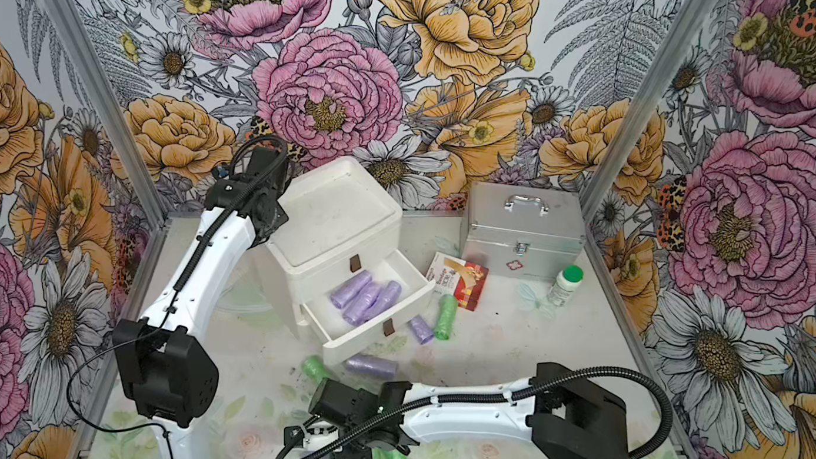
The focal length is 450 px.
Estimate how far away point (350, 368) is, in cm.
92.5
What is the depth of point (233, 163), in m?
0.761
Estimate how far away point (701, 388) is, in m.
0.867
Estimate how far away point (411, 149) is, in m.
1.121
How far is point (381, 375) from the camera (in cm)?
91.7
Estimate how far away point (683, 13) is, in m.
0.865
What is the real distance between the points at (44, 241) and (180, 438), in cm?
50.9
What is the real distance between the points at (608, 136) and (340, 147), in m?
0.660
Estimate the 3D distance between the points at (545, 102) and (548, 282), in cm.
42.4
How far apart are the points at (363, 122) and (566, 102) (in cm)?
46.8
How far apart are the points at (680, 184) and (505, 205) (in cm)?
34.2
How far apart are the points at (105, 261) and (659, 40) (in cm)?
129.2
